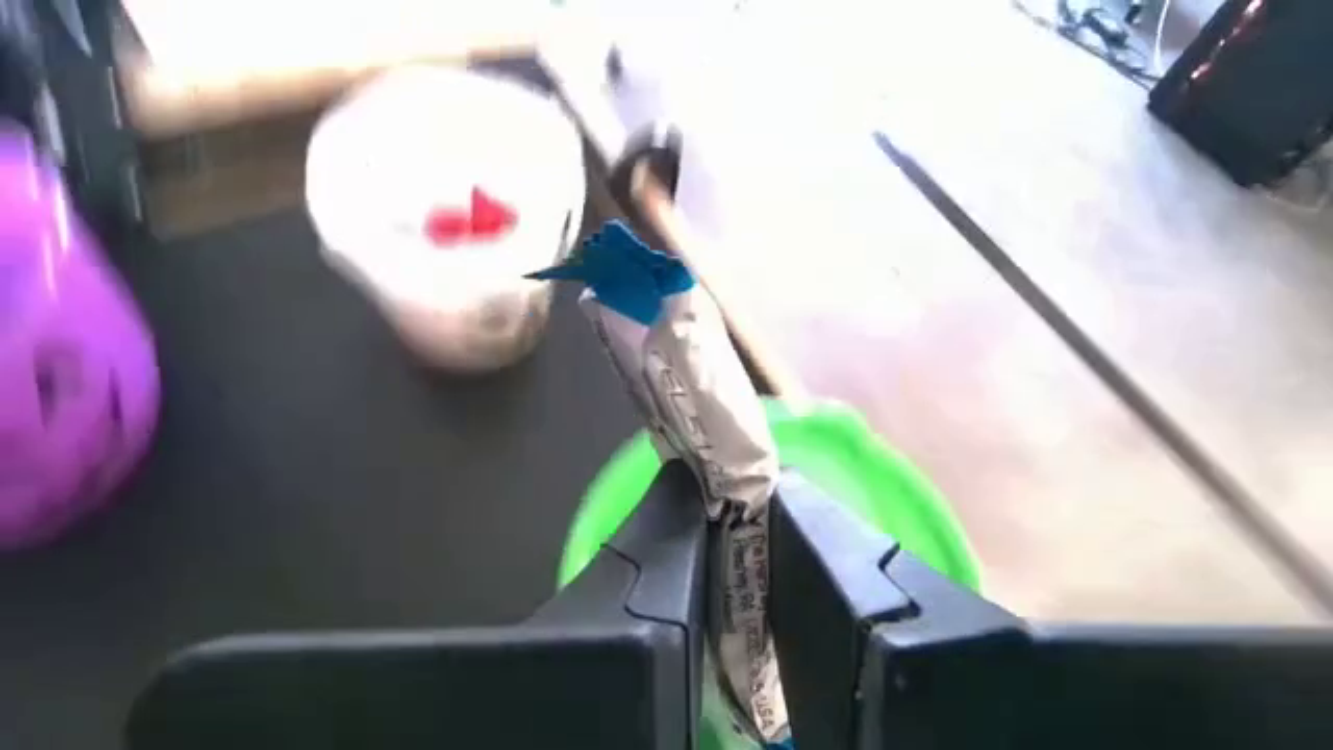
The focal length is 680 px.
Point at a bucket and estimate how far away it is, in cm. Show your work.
Location: (446, 188)
Edge pixels: (396, 330), (481, 75)
Apparent size = √((481 - 396)² + (330 - 75)²) = 269 px
Physical size ≈ 16.7 cm
Distance = focal length · physical size / apparent size = 680 · 16.7 / 269 = 42.2 cm
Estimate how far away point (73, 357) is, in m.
0.309
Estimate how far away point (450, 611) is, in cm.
35.8
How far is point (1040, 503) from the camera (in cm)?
147.1
